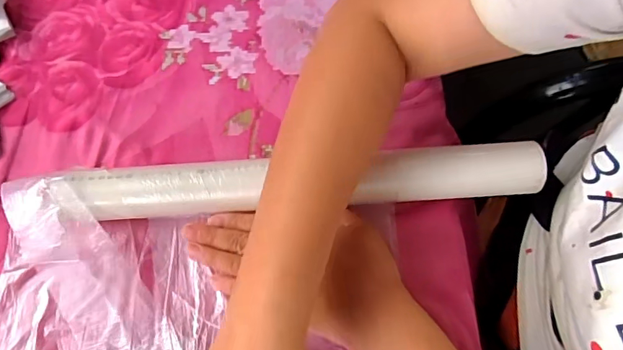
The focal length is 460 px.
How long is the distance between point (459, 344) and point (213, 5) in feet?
1.172

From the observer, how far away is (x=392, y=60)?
0.269 meters

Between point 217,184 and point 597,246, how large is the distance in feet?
0.784

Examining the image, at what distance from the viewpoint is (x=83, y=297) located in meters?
0.327

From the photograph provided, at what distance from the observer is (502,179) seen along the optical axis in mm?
337

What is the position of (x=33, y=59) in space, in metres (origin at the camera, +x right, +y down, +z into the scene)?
(-0.254, -0.106, 0.403)

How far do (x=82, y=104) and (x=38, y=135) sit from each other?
1.75 inches

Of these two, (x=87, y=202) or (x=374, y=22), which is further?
(x=87, y=202)

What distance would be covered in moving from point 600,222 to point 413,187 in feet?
0.387

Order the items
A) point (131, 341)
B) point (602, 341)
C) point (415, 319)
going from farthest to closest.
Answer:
point (131, 341), point (415, 319), point (602, 341)

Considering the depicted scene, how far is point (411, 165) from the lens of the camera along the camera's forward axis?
1.120ft

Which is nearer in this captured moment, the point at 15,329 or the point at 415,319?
the point at 415,319

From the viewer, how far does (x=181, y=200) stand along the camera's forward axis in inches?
13.14

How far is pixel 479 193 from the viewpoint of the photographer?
0.346m

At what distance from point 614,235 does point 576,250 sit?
0.101 feet

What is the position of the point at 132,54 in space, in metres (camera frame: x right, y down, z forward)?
(-0.164, -0.110, 0.408)

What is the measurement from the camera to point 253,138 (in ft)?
1.236

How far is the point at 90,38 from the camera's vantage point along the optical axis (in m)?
0.414

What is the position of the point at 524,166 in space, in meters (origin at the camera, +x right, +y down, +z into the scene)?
(0.152, -0.006, 0.336)

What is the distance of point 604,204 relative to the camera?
0.257 m

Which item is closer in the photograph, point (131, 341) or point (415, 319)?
point (415, 319)

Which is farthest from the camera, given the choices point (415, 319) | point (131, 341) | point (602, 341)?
point (131, 341)

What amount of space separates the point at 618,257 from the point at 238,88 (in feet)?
0.966
